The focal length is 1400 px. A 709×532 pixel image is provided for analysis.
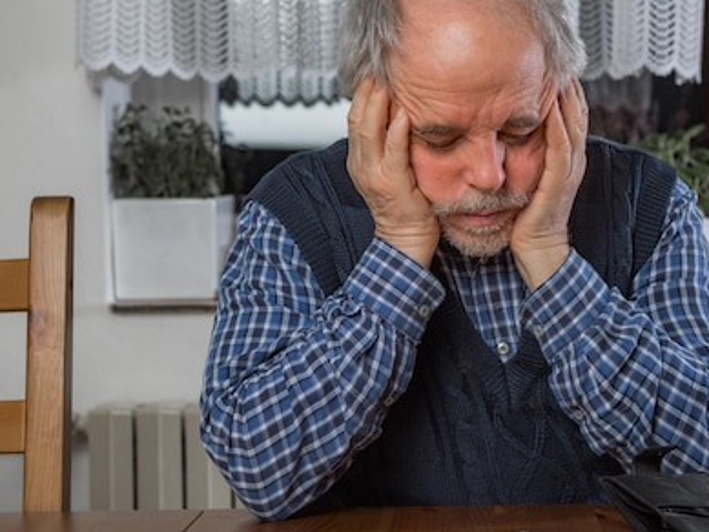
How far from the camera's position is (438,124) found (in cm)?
145

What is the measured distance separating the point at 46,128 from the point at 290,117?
483mm

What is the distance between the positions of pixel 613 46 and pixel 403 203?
1.15 metres

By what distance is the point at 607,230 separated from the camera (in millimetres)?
1614

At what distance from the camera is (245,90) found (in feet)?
9.19

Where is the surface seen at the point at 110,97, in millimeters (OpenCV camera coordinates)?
(-454, -314, 2645)

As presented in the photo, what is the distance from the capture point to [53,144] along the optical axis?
259 centimetres

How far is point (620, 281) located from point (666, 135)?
1178mm

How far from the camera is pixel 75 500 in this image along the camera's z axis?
2618mm

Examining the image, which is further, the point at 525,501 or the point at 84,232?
the point at 84,232

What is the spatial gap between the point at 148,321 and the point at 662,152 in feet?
3.33

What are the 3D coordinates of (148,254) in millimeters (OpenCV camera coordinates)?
(-382, -22, 2632)

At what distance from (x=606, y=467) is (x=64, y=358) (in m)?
0.60

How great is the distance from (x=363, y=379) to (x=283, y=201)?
0.95 feet

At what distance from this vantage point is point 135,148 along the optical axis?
261 cm

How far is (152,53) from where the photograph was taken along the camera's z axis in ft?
8.18

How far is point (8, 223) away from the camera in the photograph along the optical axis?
8.49 feet

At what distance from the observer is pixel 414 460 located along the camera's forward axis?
5.18 ft

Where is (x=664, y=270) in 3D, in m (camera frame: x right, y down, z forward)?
(0.35, 0.01, 1.57)

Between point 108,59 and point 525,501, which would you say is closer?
point 525,501

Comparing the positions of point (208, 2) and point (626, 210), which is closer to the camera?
point (626, 210)
